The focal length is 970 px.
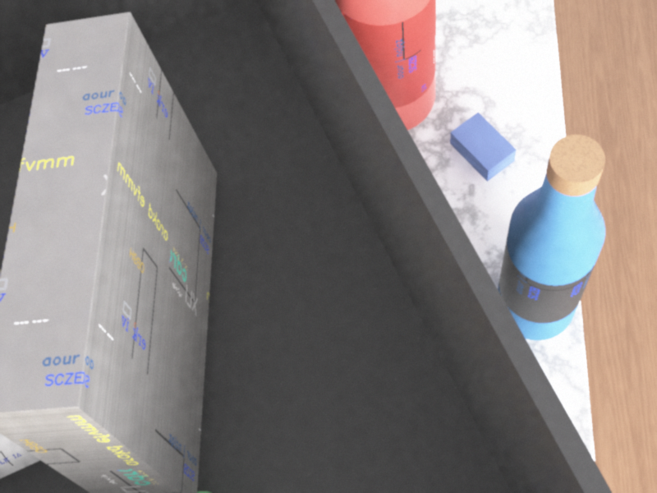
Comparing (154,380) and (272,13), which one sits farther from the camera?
(272,13)

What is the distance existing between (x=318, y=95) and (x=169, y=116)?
12.7 centimetres

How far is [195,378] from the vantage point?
693 millimetres

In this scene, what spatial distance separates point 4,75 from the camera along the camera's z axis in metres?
0.83

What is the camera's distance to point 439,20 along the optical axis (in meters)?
0.86

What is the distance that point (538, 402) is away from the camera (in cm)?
49.4

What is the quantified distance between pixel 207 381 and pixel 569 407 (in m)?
0.27

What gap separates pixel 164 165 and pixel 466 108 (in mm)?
278

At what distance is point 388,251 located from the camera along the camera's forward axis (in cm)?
75.8

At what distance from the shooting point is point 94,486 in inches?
24.77

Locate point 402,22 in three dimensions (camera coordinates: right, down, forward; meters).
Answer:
(0.052, -0.157, 0.681)

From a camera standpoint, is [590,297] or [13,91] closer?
[13,91]

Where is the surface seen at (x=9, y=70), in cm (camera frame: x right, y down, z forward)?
(-27.3, -15.1, 83.1)

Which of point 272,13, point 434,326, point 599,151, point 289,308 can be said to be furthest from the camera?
point 272,13

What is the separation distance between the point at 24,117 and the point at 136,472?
1.273 ft

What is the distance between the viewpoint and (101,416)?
0.53 m

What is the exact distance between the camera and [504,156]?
777 millimetres
